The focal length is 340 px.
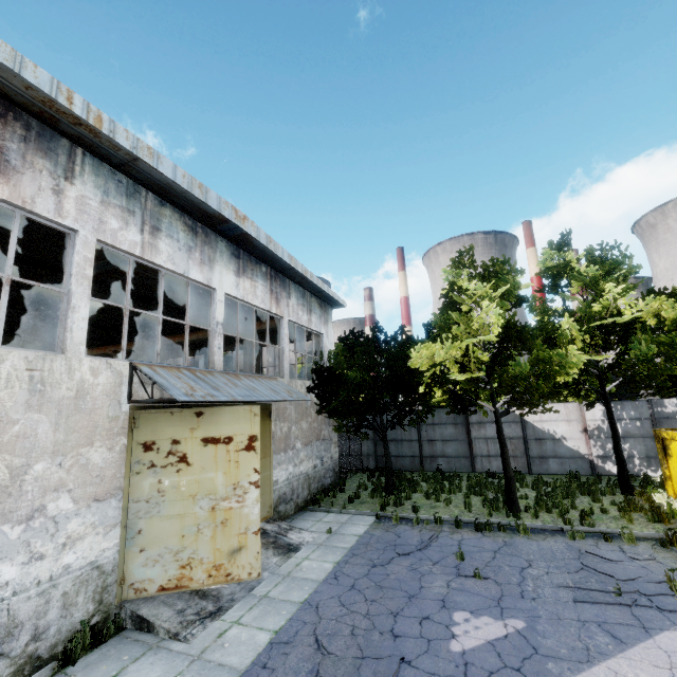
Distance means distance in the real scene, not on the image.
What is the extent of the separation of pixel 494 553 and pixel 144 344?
802 inches

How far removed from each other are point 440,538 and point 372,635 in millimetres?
4986

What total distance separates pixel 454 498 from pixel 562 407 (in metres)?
8.75

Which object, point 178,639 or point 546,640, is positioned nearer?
point 546,640

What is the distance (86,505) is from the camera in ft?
21.7

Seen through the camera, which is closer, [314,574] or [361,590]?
[361,590]

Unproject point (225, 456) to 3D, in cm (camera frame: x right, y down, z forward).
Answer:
(-266, 278, 798)

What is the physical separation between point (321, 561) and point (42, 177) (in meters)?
11.0

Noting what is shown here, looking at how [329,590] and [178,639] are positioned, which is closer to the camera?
[178,639]

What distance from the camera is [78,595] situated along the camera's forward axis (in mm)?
6336

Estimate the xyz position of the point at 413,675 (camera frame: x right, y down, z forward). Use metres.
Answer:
(1.16, 5.24, 5.26)

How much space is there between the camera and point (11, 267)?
20.0 ft

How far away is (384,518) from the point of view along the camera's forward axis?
12.5 m

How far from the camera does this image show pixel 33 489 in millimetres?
5891

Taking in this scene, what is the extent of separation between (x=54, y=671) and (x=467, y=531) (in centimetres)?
1036

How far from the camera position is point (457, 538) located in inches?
408

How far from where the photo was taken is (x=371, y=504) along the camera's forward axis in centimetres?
1445

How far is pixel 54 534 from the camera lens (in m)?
6.10

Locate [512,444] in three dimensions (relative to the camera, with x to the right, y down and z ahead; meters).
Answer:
(9.81, 5.99, 19.08)

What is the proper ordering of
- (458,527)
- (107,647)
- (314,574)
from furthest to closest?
1. (458,527)
2. (314,574)
3. (107,647)

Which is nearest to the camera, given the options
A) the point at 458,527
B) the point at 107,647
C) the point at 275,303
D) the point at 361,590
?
the point at 107,647

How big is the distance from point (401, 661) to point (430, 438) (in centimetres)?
1584

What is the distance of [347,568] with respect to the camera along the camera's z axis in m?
8.82
